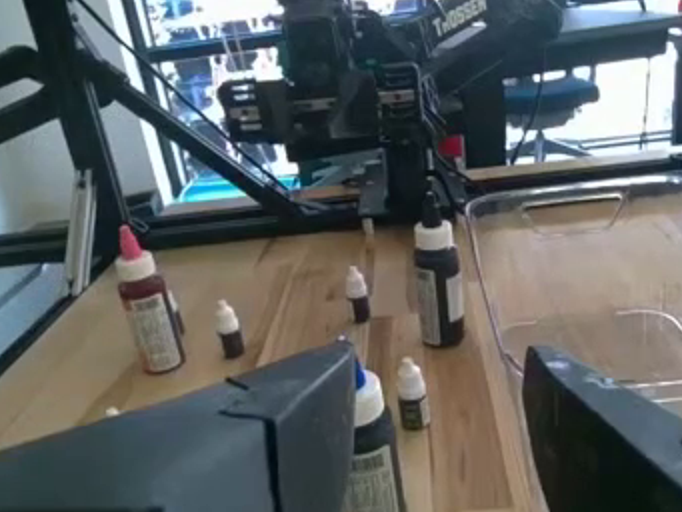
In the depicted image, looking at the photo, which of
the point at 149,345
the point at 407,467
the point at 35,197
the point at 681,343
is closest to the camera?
the point at 407,467

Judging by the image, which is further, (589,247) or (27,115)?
(27,115)

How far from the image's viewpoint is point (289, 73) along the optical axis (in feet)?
1.95

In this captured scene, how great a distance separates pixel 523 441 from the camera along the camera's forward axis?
0.39 metres

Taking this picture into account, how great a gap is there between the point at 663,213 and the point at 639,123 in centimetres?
271.7

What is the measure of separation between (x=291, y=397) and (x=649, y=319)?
0.48 meters

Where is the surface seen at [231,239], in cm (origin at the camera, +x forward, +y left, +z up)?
(78.7, 12.9, 2.0)

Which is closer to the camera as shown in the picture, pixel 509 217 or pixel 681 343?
pixel 681 343

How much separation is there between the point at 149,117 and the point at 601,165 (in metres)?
0.54

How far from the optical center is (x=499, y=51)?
0.78 m

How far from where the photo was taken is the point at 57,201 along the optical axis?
11.593ft

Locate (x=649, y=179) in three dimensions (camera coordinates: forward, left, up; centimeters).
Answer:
(73.2, -35.8, 8.9)

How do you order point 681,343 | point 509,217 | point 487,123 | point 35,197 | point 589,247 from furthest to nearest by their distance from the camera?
point 35,197
point 487,123
point 509,217
point 589,247
point 681,343

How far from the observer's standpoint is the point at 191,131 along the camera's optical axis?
73.9 cm

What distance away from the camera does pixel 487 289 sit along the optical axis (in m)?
0.57

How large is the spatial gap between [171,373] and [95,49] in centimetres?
40.2

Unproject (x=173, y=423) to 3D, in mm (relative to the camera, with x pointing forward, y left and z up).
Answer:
(62, 16, -16)

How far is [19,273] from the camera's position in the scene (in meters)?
0.84

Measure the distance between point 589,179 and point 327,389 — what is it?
2.510 ft

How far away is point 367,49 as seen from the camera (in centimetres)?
65.9

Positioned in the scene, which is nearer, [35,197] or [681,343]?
[681,343]

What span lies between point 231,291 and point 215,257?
0.10 m

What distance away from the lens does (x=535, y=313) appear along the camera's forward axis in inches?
20.81
